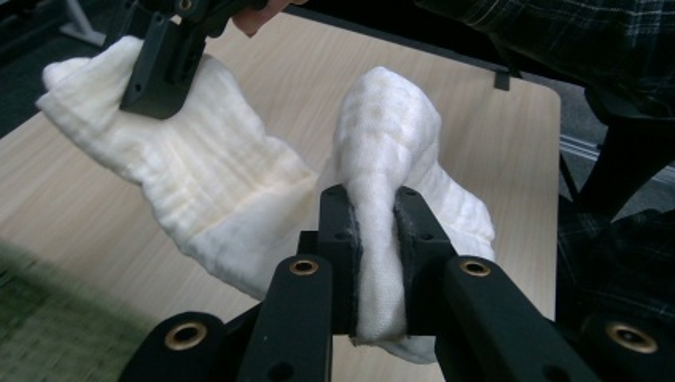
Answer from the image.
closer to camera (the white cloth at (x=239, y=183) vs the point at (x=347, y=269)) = point at (x=347, y=269)
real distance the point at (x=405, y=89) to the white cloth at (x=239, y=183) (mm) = 81
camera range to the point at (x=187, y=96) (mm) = 147
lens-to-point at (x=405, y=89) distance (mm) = 125
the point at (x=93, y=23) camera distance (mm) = 1644
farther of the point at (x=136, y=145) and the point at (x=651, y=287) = point at (x=651, y=287)
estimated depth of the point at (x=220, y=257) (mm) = 144
